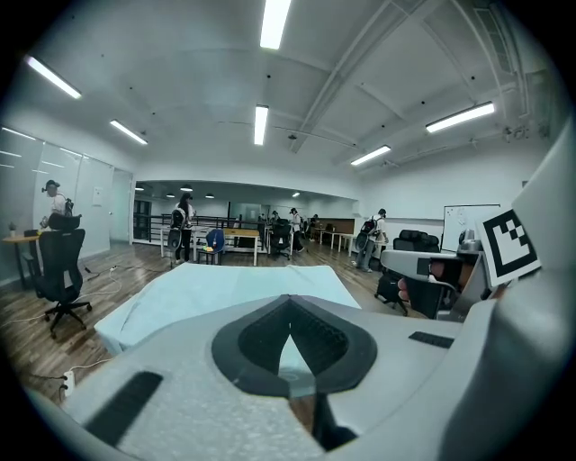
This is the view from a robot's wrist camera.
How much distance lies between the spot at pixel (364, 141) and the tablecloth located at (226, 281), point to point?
13.4ft
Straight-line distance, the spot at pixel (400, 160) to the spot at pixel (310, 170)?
9.2ft
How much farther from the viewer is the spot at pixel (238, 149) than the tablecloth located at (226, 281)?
9.7ft
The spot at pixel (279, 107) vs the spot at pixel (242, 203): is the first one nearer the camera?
yep
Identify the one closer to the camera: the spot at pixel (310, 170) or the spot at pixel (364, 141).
the spot at pixel (364, 141)
